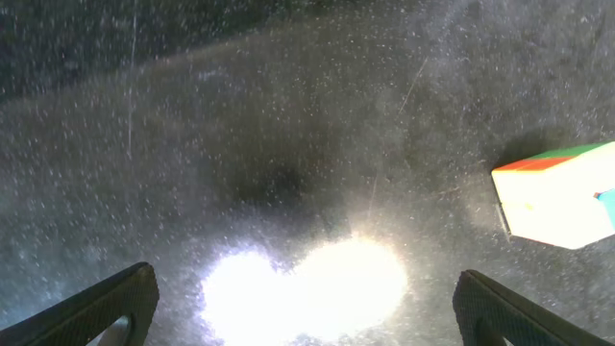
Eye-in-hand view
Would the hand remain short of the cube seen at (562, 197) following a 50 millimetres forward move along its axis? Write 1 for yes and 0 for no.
1
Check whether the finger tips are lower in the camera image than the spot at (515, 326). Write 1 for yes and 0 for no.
0.
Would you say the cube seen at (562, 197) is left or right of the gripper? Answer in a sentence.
With respect to the fingers, the cube seen at (562, 197) is located on the right.
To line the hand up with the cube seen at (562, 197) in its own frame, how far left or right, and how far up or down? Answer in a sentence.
The sideways and vertical offset from the gripper's axis to the cube seen at (562, 197) is 149 millimetres to the right and 24 millimetres down.
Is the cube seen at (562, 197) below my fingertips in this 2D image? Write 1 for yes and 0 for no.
0.
